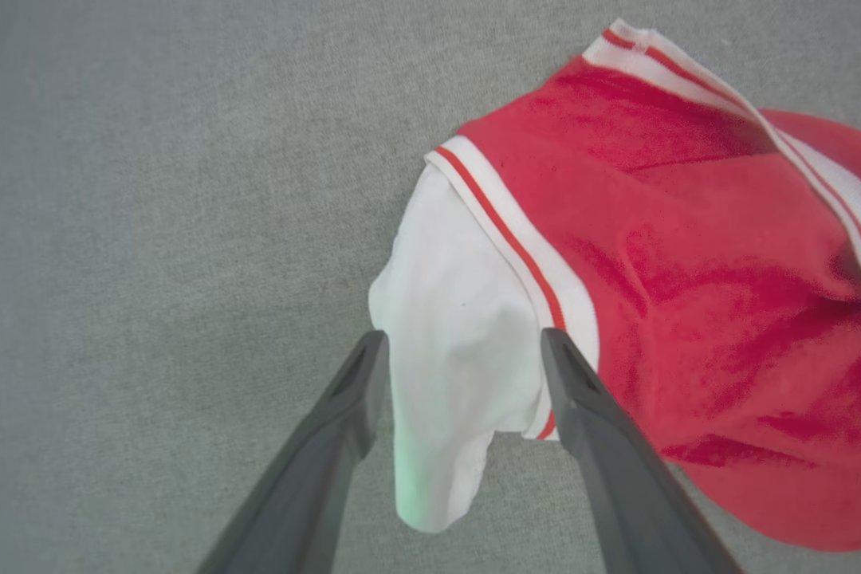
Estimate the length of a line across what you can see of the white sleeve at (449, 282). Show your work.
True span ≈ 12.2 cm
Edges: (434, 167), (477, 489)
Span in pixels = √((477 − 434)² + (489 − 167)²) = 325 px
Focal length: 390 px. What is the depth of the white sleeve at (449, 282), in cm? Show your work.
Depth = focal length × true span ÷ span in pixels = 390 × 12.2 ÷ 325 = 14.6 cm
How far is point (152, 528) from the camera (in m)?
0.17
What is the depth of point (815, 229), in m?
0.13
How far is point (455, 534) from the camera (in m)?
0.17
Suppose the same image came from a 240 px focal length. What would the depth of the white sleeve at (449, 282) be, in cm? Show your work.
Depth = focal length × true span ÷ span in pixels = 240 × 12.2 ÷ 325 = 9.0 cm
